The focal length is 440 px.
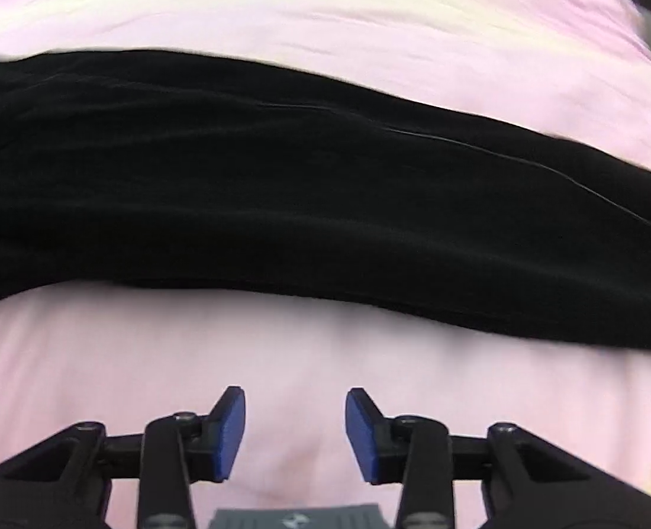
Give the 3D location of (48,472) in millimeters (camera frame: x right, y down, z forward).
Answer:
(-56, 41, 67)

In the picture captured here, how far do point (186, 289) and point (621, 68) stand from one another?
2.062 ft

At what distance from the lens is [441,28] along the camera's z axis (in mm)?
500

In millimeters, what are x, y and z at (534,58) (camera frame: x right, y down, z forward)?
(264, -263, 461)

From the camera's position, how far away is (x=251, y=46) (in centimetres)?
43.3

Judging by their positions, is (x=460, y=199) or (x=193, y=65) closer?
(x=460, y=199)

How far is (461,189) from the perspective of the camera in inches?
11.32

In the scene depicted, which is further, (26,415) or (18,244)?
(18,244)

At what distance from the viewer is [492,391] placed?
0.207m

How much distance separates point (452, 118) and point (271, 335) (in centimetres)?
23.8

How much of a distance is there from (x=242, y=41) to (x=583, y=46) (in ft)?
1.854

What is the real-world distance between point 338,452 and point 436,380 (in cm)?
6.3

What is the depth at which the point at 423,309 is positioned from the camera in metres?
0.232

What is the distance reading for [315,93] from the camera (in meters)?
0.339

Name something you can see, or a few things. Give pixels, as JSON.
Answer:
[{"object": "pants", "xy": [244, 190]}]

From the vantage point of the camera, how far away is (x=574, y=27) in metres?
0.625

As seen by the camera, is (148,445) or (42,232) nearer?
(148,445)

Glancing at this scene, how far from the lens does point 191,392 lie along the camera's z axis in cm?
19.2
